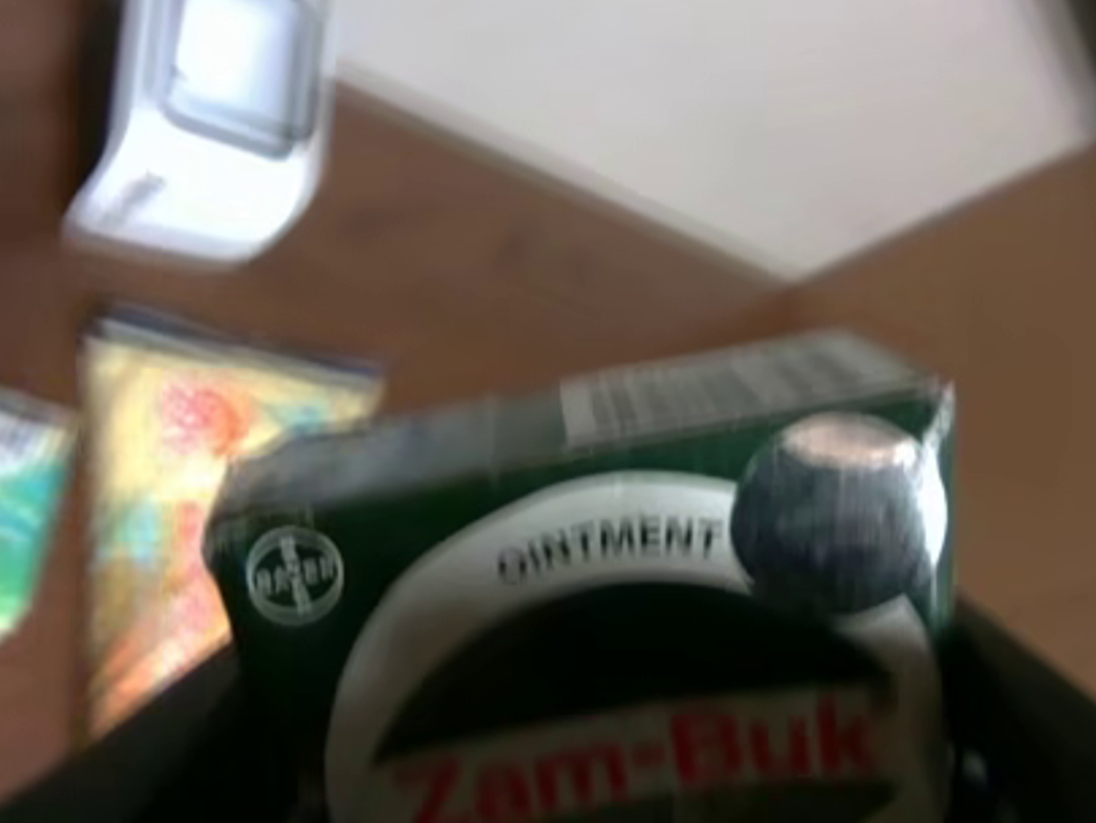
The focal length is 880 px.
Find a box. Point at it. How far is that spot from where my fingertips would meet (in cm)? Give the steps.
Where the fingertips would meet: at (594, 649), depth ≈ 9.5 cm
Box: at (596, 580), depth ≈ 6.7 cm
Forward = object depth - fingertip depth = 6.7 - 9.5 = -2.8 cm
Right of the fingertips ≈ 0.0 cm
Down from the fingertips ≈ -1.5 cm
Total distance = √(forward² + right² + down²) = √((-2.8)² + 0.0² + (-1.5)²) = 3.2 cm
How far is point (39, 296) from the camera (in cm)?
35.1
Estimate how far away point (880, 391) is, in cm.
6.7
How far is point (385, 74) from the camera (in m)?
0.558
